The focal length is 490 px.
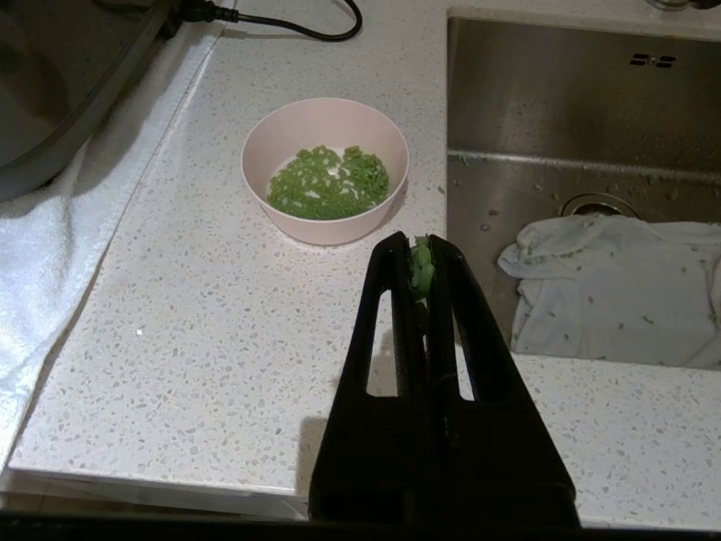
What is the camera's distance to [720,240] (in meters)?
0.571

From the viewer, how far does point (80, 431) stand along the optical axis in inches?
11.03

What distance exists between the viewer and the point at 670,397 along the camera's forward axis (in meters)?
0.290

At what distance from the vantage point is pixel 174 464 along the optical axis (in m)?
0.272

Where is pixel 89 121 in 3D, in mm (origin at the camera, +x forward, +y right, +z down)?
(328, -180, -99)

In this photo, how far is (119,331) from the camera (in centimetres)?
31.3

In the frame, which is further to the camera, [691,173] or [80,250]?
[691,173]

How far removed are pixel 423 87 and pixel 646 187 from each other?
1.224 ft

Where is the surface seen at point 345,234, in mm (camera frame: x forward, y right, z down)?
(333, -9, -24)

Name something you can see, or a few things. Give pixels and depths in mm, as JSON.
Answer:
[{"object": "tabletop", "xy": [189, 361], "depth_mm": 303}, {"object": "bowl", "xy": [325, 170], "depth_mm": 379}, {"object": "cloth", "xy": [647, 293], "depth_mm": 541}]

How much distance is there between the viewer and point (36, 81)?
11.18 inches

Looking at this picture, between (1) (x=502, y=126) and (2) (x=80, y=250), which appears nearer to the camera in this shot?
(2) (x=80, y=250)

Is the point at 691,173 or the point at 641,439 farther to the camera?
the point at 691,173

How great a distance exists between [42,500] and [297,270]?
0.207 m

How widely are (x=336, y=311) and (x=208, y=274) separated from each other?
0.303 ft

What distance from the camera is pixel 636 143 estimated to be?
23.87 inches

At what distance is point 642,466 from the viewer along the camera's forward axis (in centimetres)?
26.9

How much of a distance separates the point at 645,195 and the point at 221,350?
57.3 centimetres
